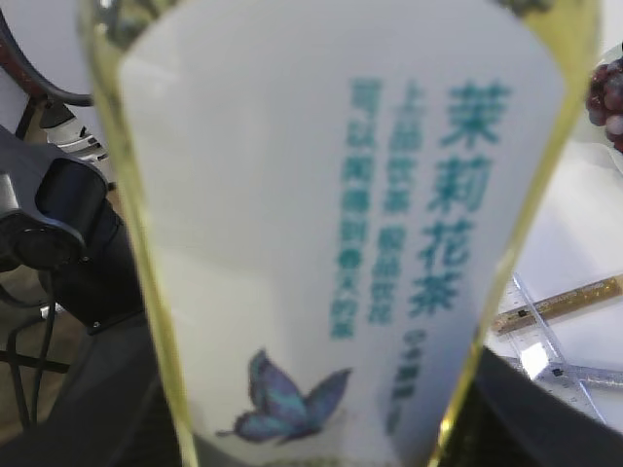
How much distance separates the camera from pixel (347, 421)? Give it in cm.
~6.8 cm
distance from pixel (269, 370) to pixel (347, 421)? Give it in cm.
~1.5 cm
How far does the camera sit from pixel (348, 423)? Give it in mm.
~68 mm
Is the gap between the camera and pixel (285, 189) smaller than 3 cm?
No
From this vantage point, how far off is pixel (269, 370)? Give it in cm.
~6.2 cm
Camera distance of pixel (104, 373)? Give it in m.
~0.499 m
